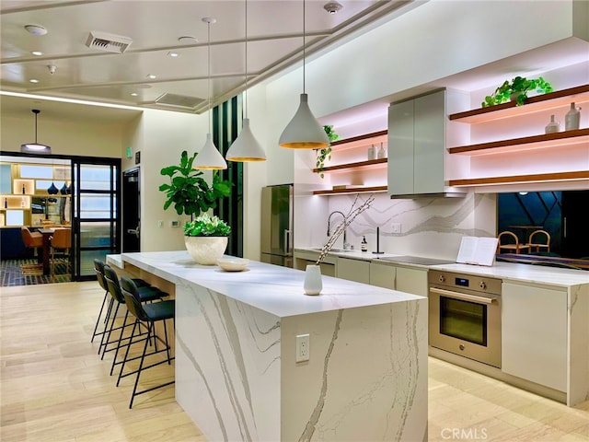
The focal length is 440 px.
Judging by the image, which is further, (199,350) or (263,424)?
(199,350)

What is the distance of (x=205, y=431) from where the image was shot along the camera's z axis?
2730 millimetres

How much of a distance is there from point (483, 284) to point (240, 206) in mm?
4187

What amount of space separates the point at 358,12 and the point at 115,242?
6877mm

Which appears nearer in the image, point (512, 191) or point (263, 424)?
point (263, 424)

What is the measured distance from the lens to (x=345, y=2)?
3.47 m

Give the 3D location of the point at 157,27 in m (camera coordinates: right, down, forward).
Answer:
(-1.22, -1.73, 3.88)

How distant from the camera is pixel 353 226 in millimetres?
5992

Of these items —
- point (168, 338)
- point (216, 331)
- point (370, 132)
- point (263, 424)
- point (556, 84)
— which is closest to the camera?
point (263, 424)

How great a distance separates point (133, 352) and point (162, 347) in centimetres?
27

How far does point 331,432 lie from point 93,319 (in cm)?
451

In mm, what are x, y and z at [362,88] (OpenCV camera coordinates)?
(755, -1473, 4859)

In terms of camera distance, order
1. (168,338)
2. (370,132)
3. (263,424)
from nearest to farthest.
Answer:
(263,424) → (168,338) → (370,132)

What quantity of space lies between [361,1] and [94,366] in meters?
3.90

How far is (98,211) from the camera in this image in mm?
8570

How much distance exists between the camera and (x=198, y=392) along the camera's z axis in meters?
2.87

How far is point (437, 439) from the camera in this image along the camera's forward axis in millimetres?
2678

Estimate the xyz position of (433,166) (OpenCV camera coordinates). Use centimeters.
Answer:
(136, -54, 427)

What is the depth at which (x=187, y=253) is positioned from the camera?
4.94 m

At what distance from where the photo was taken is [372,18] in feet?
12.4

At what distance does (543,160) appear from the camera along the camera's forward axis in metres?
3.87

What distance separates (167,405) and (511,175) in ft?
11.8

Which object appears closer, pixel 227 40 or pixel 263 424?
pixel 263 424
